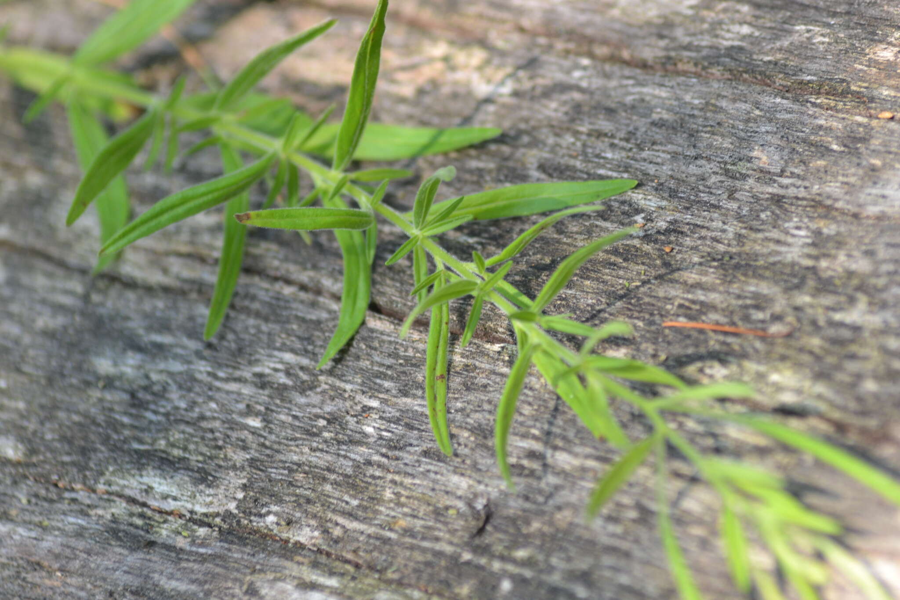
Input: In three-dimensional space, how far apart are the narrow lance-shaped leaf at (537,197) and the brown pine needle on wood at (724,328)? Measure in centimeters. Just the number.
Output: 3.7
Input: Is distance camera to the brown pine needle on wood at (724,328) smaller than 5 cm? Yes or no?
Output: No.
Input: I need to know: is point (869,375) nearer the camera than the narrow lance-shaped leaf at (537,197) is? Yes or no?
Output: Yes.
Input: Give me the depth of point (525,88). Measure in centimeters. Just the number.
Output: 15.1
